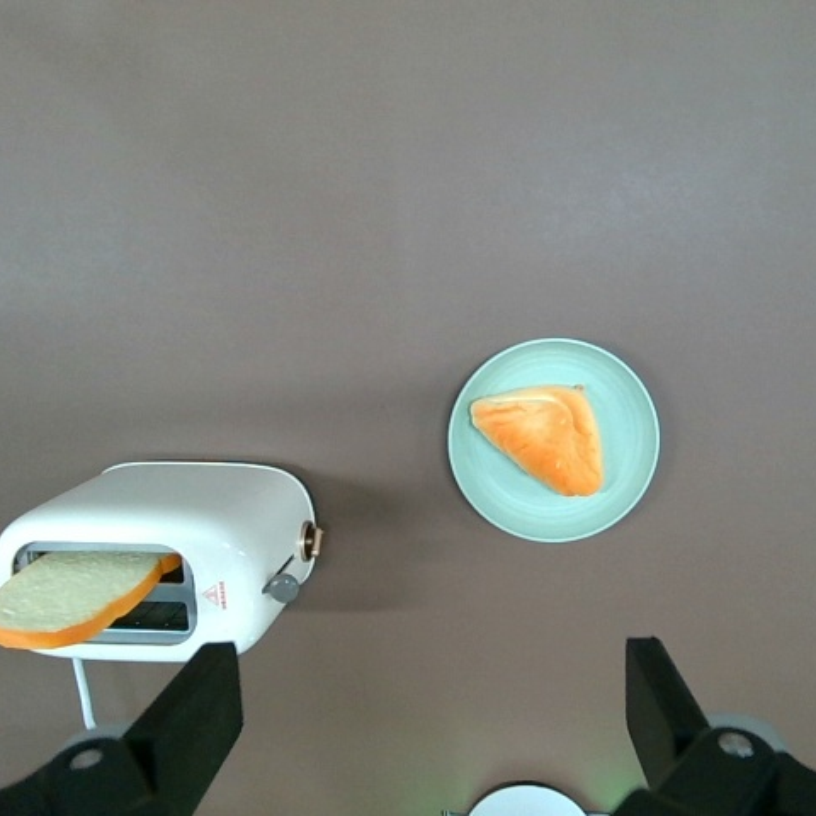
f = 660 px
find the forward offset of the toaster button from the fingertips along the gripper's pointing direction
Options: 0.62m | 0.36m
=> 0.36m
Which side would I find the toaster button on relative to my fingers, left or right?
Options: right | left
=> left
